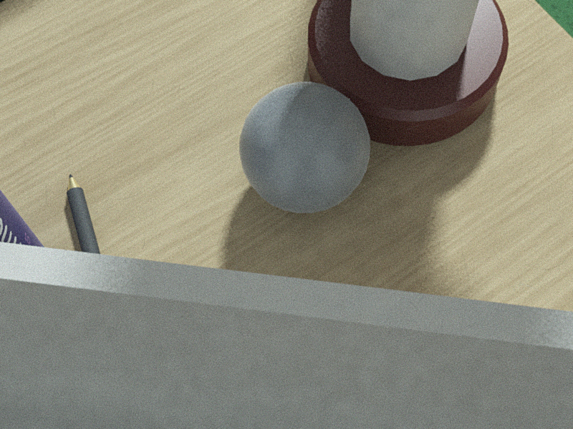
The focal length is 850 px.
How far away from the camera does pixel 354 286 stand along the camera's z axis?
208 millimetres

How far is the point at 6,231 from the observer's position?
374 millimetres

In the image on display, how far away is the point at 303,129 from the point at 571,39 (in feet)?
0.639

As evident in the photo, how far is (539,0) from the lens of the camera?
1419 millimetres

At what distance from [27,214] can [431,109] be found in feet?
0.730

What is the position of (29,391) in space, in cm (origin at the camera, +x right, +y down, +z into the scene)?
(-10.7, 7.4, 35.5)

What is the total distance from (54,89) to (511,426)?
32.7 centimetres

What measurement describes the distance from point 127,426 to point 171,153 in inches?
5.96

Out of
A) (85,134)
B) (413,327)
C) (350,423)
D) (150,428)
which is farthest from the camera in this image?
(85,134)

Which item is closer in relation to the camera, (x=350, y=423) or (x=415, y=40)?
(x=350, y=423)

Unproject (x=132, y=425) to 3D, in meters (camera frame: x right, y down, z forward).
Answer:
(-0.073, 0.100, 0.403)

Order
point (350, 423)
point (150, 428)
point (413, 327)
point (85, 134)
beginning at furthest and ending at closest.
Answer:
point (85, 134)
point (150, 428)
point (350, 423)
point (413, 327)

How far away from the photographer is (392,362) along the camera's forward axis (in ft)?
0.766

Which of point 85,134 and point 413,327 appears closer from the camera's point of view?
point 413,327

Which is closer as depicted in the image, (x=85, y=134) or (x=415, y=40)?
(x=415, y=40)

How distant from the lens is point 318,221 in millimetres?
455

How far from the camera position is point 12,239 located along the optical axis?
1.253 ft

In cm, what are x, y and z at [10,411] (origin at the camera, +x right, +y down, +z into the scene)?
(-13.4, 9.6, 41.5)

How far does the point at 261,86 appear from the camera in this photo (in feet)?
1.609

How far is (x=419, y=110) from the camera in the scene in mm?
441

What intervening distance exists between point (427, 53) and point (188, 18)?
158mm

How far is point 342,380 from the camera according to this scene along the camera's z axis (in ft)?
0.856

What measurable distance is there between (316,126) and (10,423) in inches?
8.11
